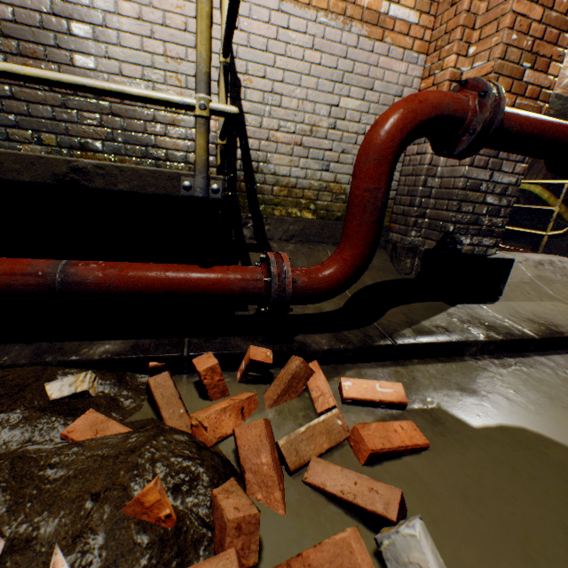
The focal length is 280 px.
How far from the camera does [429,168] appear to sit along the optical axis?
2598 millimetres

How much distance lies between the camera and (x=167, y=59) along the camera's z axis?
85.7 inches

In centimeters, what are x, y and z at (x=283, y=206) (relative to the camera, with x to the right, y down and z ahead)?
(0, -76, 279)

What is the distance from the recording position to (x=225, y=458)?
1.04 meters

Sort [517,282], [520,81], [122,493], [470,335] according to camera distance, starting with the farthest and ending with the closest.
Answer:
1. [517,282]
2. [520,81]
3. [470,335]
4. [122,493]

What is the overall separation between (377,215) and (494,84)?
864mm

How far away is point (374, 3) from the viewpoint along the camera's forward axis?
2.38 meters

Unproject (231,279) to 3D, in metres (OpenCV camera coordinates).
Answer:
(-0.27, -0.03, 1.47)

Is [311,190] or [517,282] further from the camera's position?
[517,282]

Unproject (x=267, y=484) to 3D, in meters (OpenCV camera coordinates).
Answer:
(-0.05, 0.66, 0.94)

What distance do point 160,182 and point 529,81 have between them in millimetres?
2933

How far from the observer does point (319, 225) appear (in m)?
2.84

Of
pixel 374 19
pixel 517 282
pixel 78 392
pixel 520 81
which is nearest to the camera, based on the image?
pixel 78 392

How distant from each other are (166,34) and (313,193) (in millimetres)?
1678

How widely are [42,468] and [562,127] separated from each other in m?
2.88

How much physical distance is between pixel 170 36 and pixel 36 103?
1.10 m

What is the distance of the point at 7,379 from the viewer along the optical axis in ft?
3.89

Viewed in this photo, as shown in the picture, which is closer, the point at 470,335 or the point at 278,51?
the point at 470,335

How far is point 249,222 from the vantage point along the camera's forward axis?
2.65 metres

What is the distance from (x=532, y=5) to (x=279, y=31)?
6.10 ft

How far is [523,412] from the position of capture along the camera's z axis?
1489 millimetres

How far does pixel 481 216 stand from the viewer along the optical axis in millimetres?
2574

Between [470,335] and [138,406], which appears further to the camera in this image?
[470,335]
